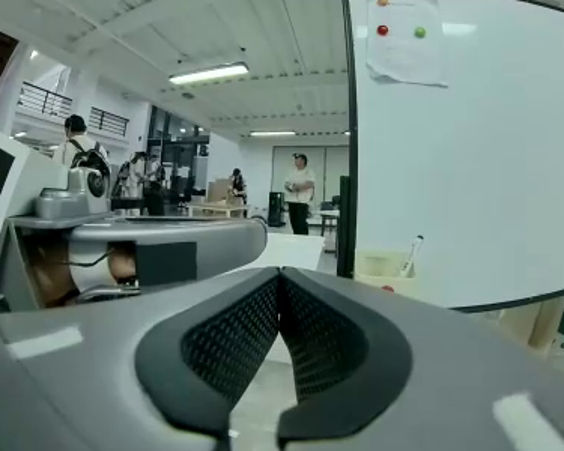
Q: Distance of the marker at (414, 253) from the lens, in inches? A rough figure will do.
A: 17 inches
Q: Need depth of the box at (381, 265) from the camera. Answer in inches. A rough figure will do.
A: 18 inches
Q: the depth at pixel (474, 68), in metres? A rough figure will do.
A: 0.36 metres
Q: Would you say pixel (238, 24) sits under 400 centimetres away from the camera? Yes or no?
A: yes
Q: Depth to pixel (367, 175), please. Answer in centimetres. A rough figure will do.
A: 47 centimetres
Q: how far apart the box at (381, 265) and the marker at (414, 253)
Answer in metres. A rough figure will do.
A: 0.07 metres
